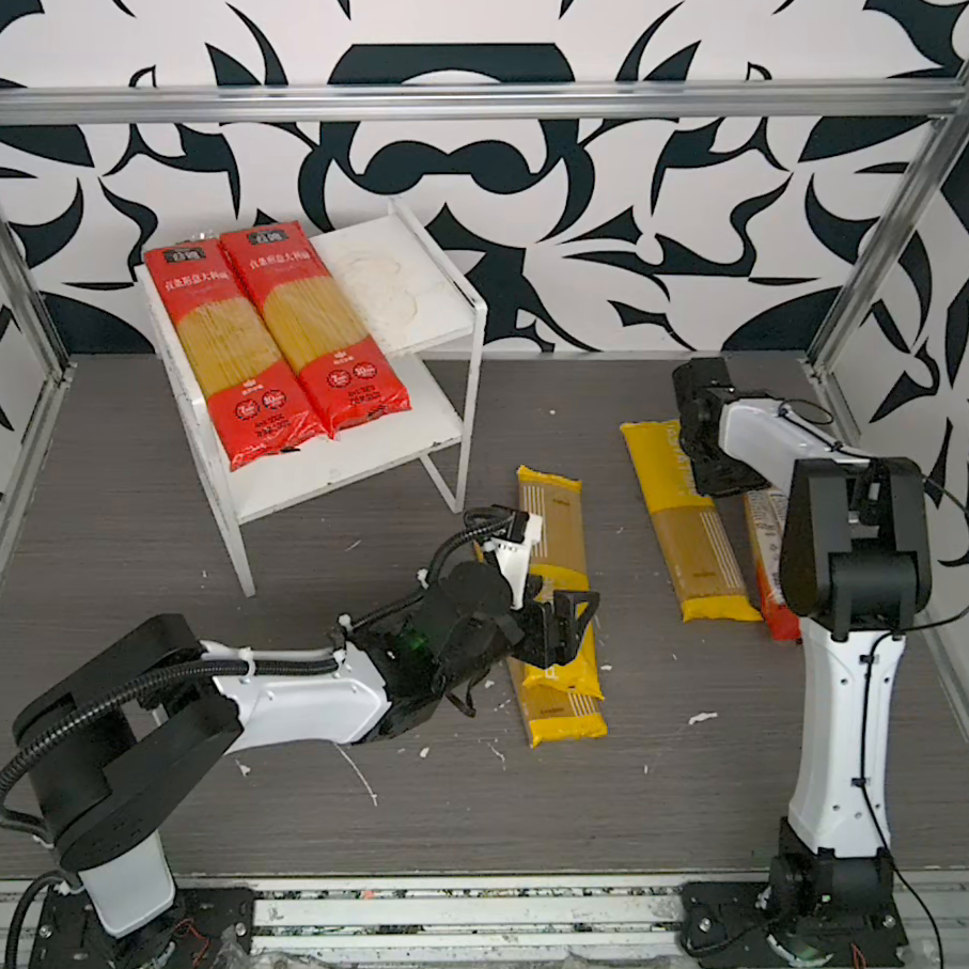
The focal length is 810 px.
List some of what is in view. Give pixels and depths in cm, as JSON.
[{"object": "white two-tier shelf", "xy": [425, 311], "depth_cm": 81.6}]
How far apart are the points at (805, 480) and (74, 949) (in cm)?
76.0
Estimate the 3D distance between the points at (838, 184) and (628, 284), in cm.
29.2
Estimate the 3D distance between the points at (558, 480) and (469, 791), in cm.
41.4
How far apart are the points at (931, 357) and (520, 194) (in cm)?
57.2
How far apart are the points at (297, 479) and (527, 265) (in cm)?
49.9
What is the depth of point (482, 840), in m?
0.815
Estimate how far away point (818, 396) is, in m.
1.242
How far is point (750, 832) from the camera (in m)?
0.821
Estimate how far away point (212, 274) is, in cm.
81.0
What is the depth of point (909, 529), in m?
0.631
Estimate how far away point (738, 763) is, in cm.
86.5
